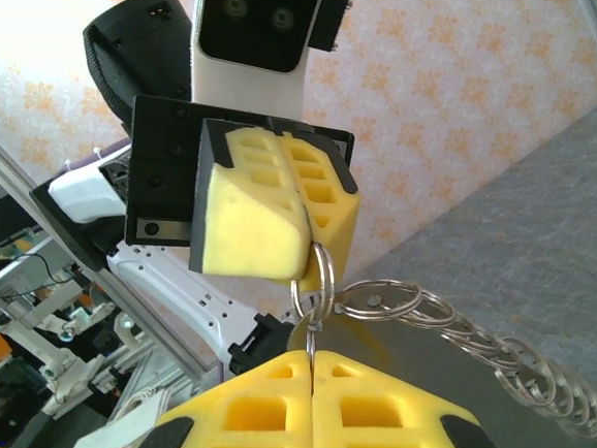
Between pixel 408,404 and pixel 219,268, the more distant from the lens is pixel 219,268.
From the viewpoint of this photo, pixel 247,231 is 11.5 cm away.
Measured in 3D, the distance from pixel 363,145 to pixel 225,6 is 62.6 cm.
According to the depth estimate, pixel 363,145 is 74.9 cm from the camera.
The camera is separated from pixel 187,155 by 16.4 cm.
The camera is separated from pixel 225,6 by 14.5 cm.
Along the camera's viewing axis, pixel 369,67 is 71.2 cm out.
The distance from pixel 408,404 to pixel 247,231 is 6.5 cm.
